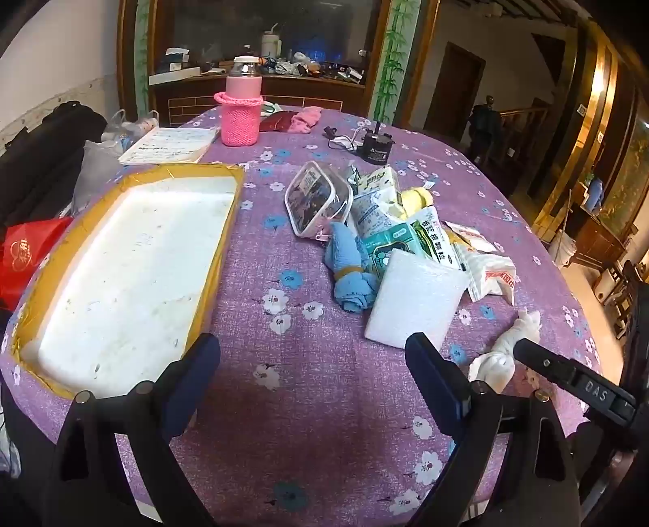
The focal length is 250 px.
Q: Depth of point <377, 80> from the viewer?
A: 1050mm
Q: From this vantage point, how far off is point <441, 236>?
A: 239mm
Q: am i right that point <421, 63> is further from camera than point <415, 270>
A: yes
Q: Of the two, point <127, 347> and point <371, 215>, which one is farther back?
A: point <371, 215>
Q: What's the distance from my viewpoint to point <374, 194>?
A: 243mm
